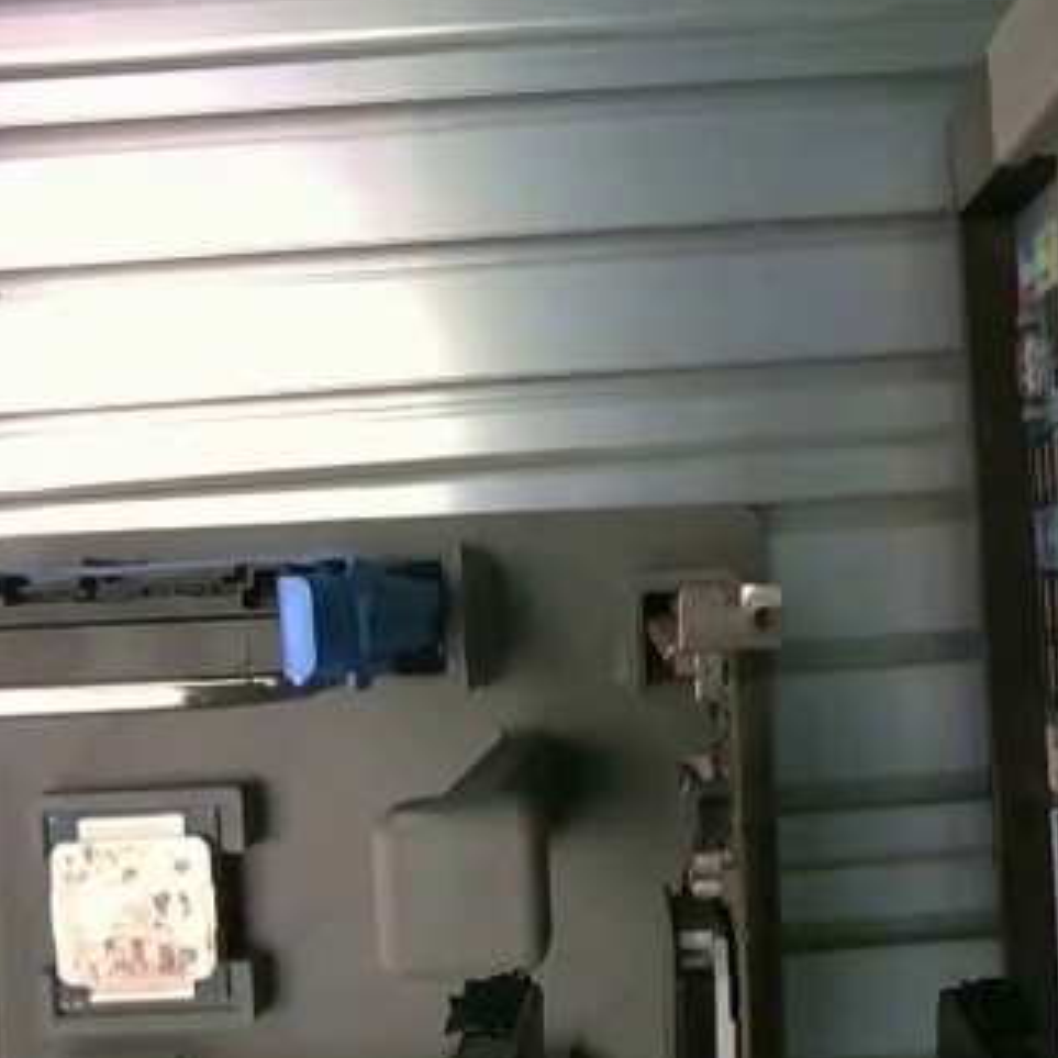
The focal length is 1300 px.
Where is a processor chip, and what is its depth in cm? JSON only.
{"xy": [136, 917], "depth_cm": 34.2}
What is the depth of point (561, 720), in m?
0.361
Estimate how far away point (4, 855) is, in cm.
35.7
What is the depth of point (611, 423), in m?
0.364
